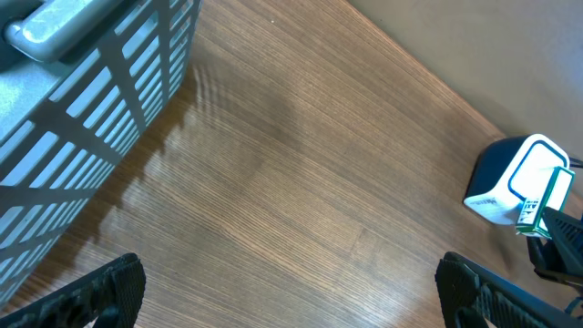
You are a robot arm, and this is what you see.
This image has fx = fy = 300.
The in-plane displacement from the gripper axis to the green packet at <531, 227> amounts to 30.6 cm to the right and 16.4 cm down.
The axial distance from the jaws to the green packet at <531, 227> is 23.0 cm.
